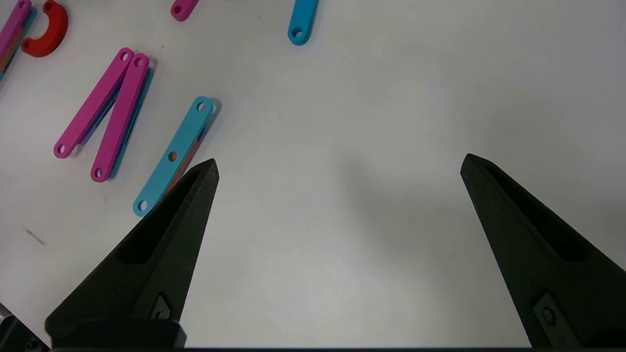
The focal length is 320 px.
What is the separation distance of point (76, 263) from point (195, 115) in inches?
7.27

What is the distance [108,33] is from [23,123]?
14.0 centimetres

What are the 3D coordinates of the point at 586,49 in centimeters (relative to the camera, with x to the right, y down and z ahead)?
(18.6, -9.0, 21.6)

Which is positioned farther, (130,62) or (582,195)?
(130,62)

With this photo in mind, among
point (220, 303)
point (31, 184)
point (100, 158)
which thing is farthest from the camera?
point (31, 184)

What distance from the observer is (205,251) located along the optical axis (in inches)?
10.40

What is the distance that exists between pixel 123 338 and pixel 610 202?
26.2 cm

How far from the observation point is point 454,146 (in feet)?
0.75

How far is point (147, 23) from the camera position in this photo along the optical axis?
1.065ft

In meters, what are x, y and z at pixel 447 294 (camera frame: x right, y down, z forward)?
(0.088, 0.076, 0.212)

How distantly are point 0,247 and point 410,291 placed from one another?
1.341 ft

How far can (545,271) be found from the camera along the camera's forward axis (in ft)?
0.25

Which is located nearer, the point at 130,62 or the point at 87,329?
the point at 87,329

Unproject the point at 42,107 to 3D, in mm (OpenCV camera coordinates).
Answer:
(-299, -79, 346)

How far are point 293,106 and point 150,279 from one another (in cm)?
21.2

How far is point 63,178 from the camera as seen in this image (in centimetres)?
32.1

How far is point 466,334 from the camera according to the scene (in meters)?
0.20

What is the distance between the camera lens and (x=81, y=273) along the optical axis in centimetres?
29.6

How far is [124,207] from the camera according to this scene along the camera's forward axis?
0.29 m

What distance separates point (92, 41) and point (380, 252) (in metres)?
0.37

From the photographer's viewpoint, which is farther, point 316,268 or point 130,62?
point 130,62

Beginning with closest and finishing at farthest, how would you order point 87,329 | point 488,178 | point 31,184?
point 87,329 → point 488,178 → point 31,184

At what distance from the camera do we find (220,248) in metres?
0.26
